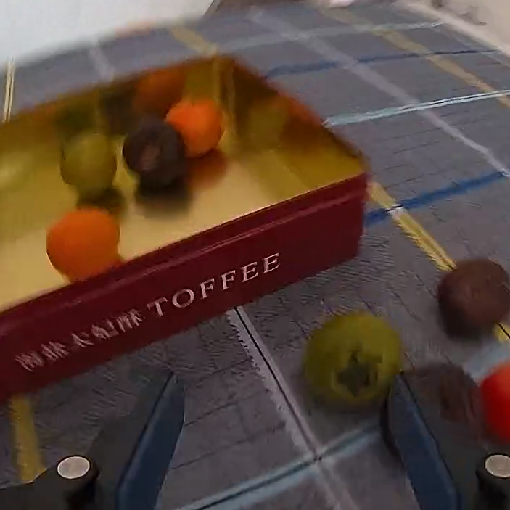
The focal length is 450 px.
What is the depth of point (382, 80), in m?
0.384
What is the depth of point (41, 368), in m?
0.163
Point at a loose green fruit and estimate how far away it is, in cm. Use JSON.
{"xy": [352, 361], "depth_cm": 15.3}
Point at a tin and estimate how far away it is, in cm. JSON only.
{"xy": [173, 294], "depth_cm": 17.6}
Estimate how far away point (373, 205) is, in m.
0.257
